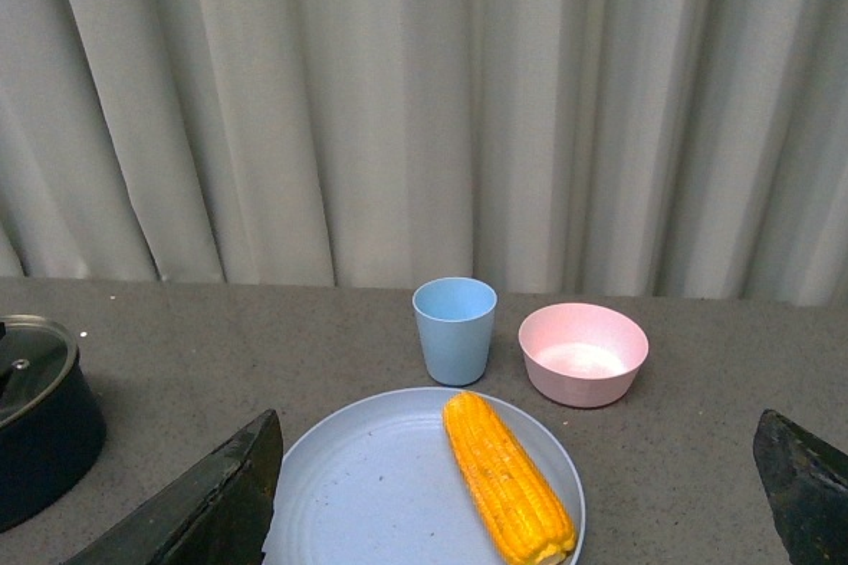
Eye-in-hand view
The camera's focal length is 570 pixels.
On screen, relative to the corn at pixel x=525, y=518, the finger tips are higher.
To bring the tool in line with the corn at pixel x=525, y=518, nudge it right.
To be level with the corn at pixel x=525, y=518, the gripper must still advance 6.6 inches.
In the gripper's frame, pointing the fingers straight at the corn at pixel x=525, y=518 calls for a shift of 1.3 inches right and 9.2 inches down.
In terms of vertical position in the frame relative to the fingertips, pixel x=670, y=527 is further down.
